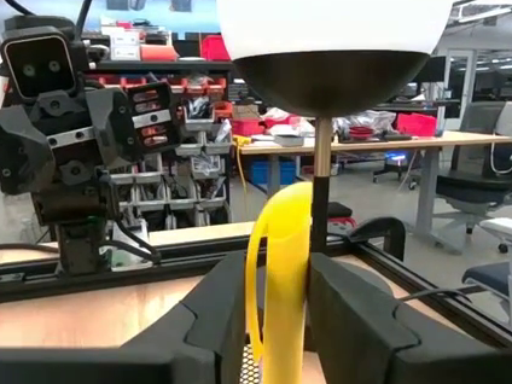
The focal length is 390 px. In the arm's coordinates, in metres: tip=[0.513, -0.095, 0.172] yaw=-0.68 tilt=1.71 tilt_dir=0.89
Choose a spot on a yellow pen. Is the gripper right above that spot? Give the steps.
Yellow pen: at (279, 278)
Where the gripper would land: (274, 266)
Offset right in the picture ≈ 0.001 m
Offset up in the picture ≈ -0.001 m
Picture right, in the arm's axes = (cos(yaw), sin(yaw)) = (cos(-0.68), sin(-0.68)) = (0.778, -0.629)
Picture up, in the arm's axes = (-sin(yaw), cos(yaw)) = (0.629, 0.778)
Move = offset right × picture right + offset up × picture up = 0.001 × (0.778, -0.629) + (-0.001) × (0.629, 0.778) = (0.000, -0.001) m
New position = tip + move = (0.513, -0.095) + (0.000, -0.001) = (0.513, -0.096) m
Length of the move = √(0.000² + (-0.001)²) = 0.001 m
Lined up (within 0.02 m)? 0.001 < 0.02, so yes
